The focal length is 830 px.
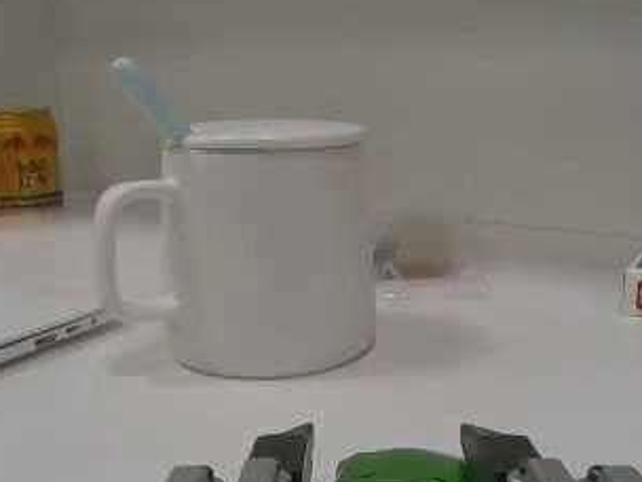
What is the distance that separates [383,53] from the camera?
667 mm

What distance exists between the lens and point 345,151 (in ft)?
1.10

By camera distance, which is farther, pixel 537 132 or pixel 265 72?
pixel 265 72

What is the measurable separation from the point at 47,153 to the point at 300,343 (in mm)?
488

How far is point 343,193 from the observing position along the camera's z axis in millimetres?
338

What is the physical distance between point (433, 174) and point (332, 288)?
339 millimetres

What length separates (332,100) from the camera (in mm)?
702

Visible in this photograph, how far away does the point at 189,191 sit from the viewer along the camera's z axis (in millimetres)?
329

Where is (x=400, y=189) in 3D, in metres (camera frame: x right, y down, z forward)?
(0.066, -0.042, 0.682)

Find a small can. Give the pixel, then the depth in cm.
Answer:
(17, 159), 73.2 cm

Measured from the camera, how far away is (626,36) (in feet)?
1.84

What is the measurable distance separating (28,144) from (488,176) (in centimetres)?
39.9

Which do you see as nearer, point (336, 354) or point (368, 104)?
point (336, 354)

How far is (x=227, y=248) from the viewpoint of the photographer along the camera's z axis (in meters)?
0.33

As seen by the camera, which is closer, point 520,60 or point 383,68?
point 520,60

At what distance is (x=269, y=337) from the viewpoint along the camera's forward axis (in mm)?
334

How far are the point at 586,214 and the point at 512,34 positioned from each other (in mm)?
142

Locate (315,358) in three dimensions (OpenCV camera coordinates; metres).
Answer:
(-0.002, 0.049, 0.342)
